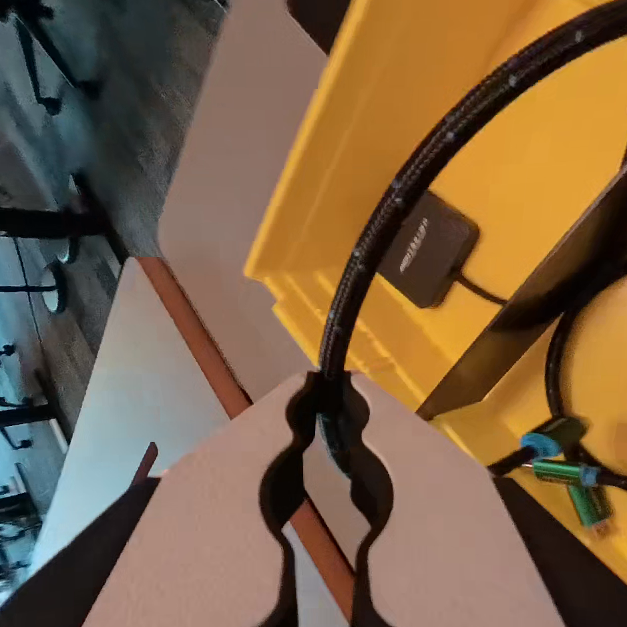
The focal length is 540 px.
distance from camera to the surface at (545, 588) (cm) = 7
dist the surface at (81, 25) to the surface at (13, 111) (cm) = 90
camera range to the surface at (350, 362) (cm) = 32
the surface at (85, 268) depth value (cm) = 260
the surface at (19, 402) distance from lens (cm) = 349
